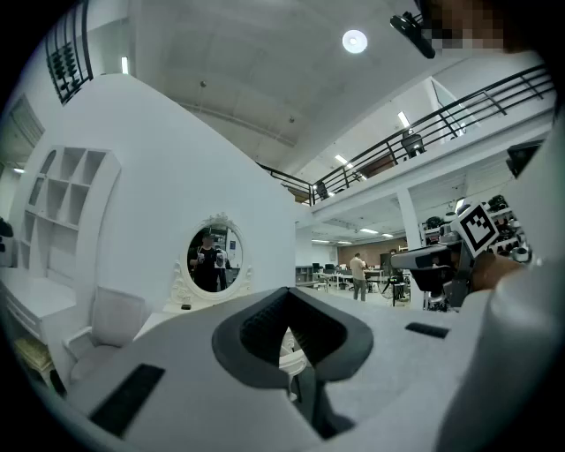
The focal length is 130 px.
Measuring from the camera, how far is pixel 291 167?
18.245 ft

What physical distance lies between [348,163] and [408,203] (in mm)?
1998

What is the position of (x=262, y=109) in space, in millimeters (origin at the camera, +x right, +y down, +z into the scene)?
(-739, -3914, 3724)

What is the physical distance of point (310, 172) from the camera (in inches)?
231.54

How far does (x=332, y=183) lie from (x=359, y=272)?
2.887 metres

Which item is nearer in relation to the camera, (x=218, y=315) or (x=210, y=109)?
(x=218, y=315)

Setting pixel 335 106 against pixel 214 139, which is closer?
pixel 214 139

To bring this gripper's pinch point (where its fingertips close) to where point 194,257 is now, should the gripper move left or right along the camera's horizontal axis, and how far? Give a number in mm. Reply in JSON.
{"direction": "left", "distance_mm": 724}

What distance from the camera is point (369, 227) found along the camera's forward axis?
16.001 ft

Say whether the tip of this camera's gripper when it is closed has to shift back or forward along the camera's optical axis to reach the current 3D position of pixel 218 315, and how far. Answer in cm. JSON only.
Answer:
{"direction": "back", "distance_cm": 4.6}

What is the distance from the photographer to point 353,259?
12.926 ft

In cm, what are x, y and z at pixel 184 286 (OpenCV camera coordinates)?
(-74.7, 46.9, 80.5)

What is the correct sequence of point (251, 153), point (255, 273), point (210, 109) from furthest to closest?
point (251, 153), point (210, 109), point (255, 273)

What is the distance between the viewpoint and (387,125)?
126.46 inches

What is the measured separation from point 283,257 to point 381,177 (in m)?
2.337

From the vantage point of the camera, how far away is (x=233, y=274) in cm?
107.2

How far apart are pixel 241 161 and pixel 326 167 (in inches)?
202.93

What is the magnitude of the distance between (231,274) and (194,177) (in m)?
0.929

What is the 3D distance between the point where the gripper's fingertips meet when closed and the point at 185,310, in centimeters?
104.7

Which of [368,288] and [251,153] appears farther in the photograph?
[251,153]

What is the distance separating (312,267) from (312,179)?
13.355 ft

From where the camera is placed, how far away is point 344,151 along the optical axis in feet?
15.360

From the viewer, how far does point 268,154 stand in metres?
5.725

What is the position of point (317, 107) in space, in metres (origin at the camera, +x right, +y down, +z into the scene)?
(1.072, -3.777, 3.434)

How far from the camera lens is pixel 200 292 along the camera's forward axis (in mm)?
864

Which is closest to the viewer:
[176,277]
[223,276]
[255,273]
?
[176,277]

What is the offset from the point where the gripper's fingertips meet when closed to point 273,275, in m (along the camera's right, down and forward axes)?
(-0.117, 0.465, 1.159)
